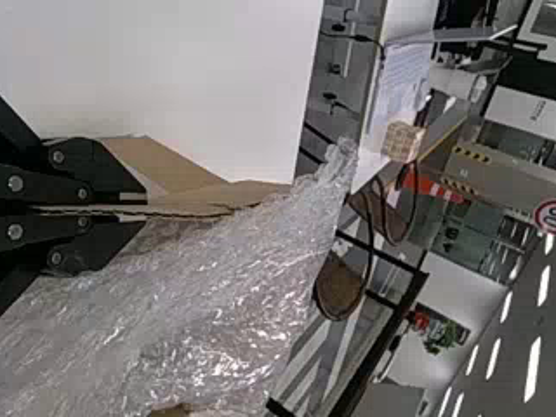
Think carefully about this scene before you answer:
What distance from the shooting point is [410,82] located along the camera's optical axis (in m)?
1.146

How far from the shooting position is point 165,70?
1.030ft

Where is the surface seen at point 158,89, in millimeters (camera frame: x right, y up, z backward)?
(-98, 99, -315)

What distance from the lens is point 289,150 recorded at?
0.520 m

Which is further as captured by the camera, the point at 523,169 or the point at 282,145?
the point at 523,169

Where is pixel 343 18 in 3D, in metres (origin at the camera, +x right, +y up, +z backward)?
(0.178, 0.518, -1.007)

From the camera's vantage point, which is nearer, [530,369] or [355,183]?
[355,183]

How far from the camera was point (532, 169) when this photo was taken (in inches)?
270.97

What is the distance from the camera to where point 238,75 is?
1.252 ft

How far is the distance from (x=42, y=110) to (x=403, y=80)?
3.393 feet

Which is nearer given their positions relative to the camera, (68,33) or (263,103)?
(68,33)

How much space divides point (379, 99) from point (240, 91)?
0.686 m

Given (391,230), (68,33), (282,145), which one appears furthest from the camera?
(391,230)

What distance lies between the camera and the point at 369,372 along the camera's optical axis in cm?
150.7

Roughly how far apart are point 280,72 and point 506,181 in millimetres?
7971

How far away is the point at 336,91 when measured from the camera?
2.351 metres

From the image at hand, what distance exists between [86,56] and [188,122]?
10.8 centimetres

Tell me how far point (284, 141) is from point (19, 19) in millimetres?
318

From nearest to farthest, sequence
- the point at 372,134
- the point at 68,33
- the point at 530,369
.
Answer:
the point at 68,33 < the point at 372,134 < the point at 530,369

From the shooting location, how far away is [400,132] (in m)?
1.163

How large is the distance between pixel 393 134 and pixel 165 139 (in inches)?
38.07

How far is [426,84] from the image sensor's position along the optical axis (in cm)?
130.0

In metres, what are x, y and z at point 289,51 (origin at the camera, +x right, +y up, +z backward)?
(0.014, 0.180, -0.429)
